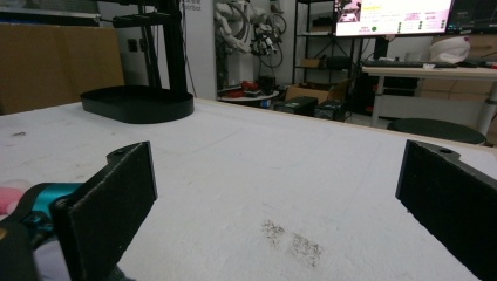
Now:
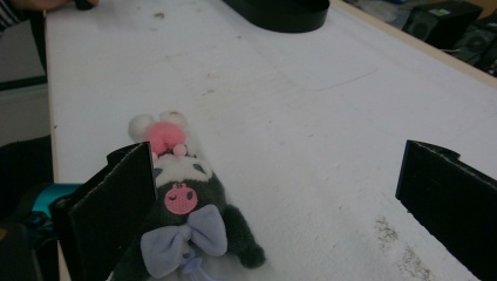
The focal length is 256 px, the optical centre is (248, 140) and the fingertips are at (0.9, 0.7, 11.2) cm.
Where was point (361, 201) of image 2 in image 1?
[246, 216]
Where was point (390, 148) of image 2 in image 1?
[262, 172]
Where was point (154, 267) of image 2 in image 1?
out of view
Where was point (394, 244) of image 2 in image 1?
[282, 237]
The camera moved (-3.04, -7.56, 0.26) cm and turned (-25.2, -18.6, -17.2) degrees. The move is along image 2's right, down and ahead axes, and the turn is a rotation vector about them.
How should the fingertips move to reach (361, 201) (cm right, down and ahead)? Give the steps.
Match in image 1: (246, 216)
Lens distortion: small
Without the rotation = (246, 216) rotated by (25.2, 18.6, 17.2) degrees = (325, 111)
Parallax in y = 111 - 201 = -90 px
Pixels from centre = 111 - 140 = -29 px
Depth = (focal length * move down - pixels from centre * move ahead) / parallax = (256 * (-7.56) - (-29) * 0.26) / (-90) = (-1935.36 - (-7.54)) / (-90) = -1927.82 / (-90) = 21.4 cm
Right of the camera ≈ 9.6 cm
Down from the camera ≈ 5.2 cm
Offset = (right, down, depth) - fingertips = (9.6, 5.2, 21.4) - (0.9, 0.7, 11.2) = (8.7, 4.5, 10.2) cm
Between the fingers? no
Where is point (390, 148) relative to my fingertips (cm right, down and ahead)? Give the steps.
Match in image 1: (262, 172)
Lens distortion: small
Without the rotation = (262, 172) rotated by (25.2, 18.6, 17.2) degrees = (359, 72)
Parallax in y = 72 - 148 = -76 px
Pixels from centre = 72 - 140 = -68 px
Depth = (focal length * move down - pixels from centre * move ahead) / parallax = (256 * (-7.56) - (-68) * 0.26) / (-76) = (-1935.36 - (-17.68)) / (-76) = -1917.68 / (-76) = 25.2 cm
Right of the camera ≈ 14.1 cm
Down from the camera ≈ 0.8 cm
Offset = (right, down, depth) - fingertips = (14.1, 0.8, 25.2) - (0.9, 0.7, 11.2) = (13.2, 0.1, 14.0) cm
Between the fingers? no
